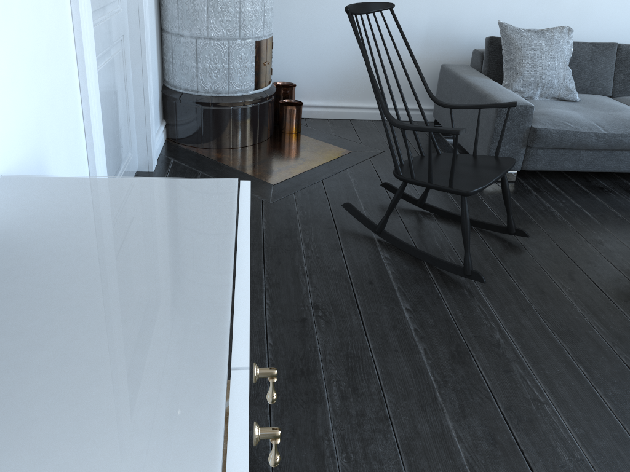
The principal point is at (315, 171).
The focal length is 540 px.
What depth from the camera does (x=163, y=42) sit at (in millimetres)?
3334

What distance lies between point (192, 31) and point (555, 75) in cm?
226

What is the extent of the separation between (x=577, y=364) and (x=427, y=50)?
2685 mm

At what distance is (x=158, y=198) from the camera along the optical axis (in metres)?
10.1

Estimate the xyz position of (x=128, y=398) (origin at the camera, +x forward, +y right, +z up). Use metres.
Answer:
(8.56, -2.94, -3.59)

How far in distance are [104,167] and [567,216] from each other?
2281mm

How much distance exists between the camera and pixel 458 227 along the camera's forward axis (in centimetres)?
266

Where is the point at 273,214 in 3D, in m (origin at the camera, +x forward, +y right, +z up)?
(2.66, -0.20, -0.21)

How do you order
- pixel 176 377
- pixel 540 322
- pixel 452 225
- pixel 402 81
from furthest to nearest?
1. pixel 176 377
2. pixel 402 81
3. pixel 452 225
4. pixel 540 322

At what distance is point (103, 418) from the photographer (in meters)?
8.31

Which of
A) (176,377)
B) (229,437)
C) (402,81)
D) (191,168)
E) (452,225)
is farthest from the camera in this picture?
(176,377)

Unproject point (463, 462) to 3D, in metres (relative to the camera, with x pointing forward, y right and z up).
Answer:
(1.45, 0.40, -0.78)

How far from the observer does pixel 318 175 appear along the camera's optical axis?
3.13m

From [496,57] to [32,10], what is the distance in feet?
9.97

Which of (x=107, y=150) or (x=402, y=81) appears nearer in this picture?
(x=107, y=150)

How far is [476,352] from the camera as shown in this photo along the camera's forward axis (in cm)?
184

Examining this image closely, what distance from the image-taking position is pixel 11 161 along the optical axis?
1.28 meters

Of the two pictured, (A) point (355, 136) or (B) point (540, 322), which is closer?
(B) point (540, 322)

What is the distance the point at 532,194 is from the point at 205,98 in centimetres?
199

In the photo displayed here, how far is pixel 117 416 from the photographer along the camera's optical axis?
8.37 m

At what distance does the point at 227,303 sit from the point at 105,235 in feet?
8.25

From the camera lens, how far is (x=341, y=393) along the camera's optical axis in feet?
5.38

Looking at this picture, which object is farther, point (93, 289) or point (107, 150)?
point (93, 289)
